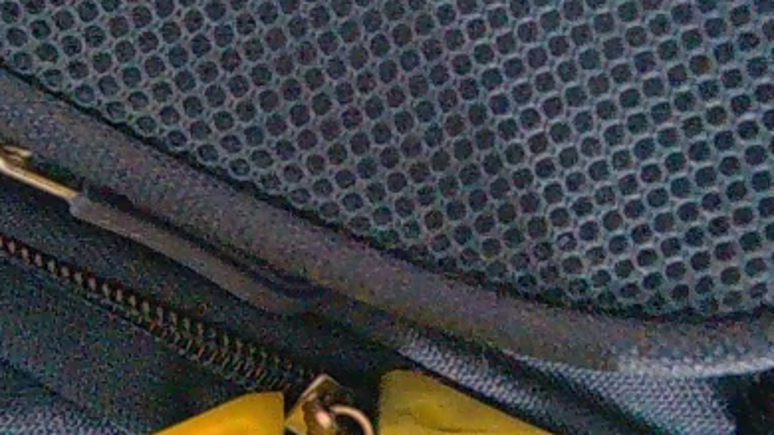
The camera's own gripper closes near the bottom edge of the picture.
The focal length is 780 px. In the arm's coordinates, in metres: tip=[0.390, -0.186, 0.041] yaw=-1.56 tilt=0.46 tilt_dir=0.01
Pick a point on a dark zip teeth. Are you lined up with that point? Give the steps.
Dark zip teeth: at (241, 360)
Spot straight below the gripper: (339, 422)
Error right in the image ~ -0.012 m
Error up in the image ~ 0.009 m
Image right, in the arm's axes = (cos(yaw), sin(yaw)) = (cos(-1.56), sin(-1.56)) = (0.011, -1.000)
Image up, in the arm's axes = (-sin(yaw), cos(yaw)) = (1.000, 0.011)
Move = error right * image right + error up * image up = -0.012 * (0.011, -1.000) + 0.009 * (1.000, 0.011) = (0.009, 0.012) m
Goal = tip + move = (0.390, -0.186) + (0.009, 0.012) = (0.399, -0.174) m
Length of the move = sqrt(0.009**2 + 0.012**2) = 0.015 m
Lined up (within 0.02 m)? 0.015 < 0.02, so yes
